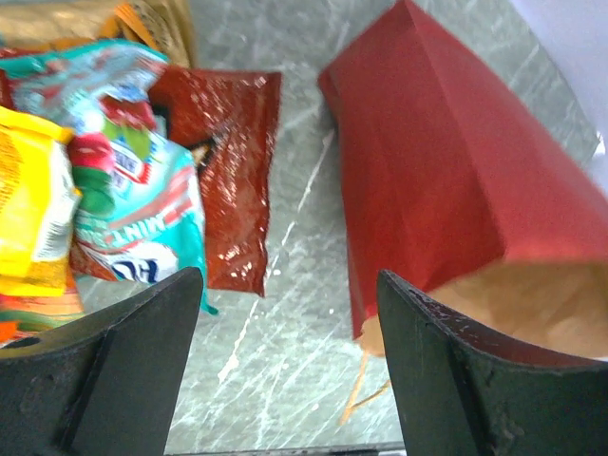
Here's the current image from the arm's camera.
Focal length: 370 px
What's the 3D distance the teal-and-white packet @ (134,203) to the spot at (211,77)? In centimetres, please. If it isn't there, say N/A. about 9 cm
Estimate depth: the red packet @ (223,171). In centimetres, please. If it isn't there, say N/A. about 26 cm
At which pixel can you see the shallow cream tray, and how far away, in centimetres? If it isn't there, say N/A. N/A
